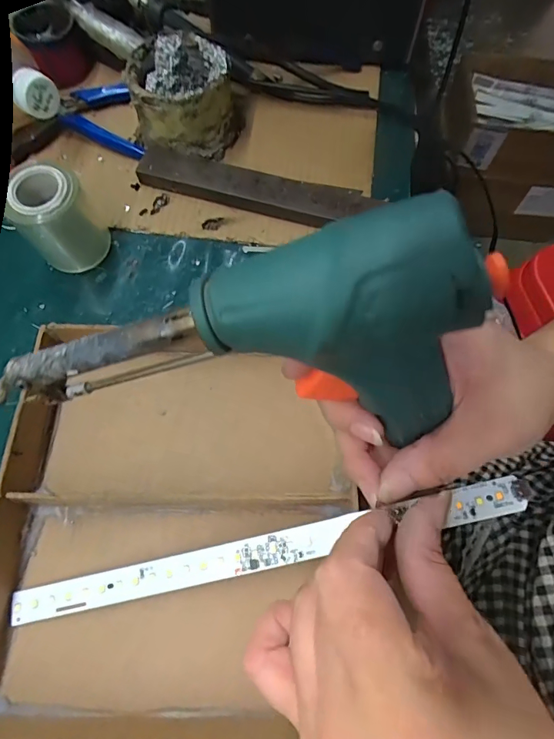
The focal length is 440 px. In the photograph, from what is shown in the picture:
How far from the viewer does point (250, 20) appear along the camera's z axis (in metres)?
0.575

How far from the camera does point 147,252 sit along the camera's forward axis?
352 mm

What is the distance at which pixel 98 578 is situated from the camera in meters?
0.251

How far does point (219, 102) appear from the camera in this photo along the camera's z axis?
1.139ft

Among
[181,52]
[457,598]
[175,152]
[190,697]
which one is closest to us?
[457,598]

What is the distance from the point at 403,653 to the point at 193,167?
13.99 inches

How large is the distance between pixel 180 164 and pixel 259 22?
0.346m

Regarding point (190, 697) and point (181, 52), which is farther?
point (181, 52)

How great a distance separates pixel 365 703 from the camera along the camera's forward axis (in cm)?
12.0

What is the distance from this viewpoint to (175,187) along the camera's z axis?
0.365m

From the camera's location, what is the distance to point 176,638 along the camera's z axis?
246 millimetres

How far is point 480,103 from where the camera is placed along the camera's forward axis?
1002 millimetres

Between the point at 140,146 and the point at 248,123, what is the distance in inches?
3.83

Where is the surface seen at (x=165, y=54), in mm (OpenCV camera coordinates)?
(-83, -233, 327)

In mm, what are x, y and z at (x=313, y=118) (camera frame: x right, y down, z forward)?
(33, -224, 393)

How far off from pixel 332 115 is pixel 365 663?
0.412 m

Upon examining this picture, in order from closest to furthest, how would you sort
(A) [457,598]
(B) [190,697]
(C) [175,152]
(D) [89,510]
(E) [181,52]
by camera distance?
(A) [457,598]
(B) [190,697]
(D) [89,510]
(E) [181,52]
(C) [175,152]

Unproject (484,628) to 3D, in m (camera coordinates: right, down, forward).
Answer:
(0.072, 0.090, 0.154)

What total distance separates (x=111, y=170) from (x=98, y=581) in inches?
12.48

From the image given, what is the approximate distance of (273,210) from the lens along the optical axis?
351 mm

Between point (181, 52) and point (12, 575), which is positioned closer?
point (12, 575)

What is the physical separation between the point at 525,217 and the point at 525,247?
130 mm
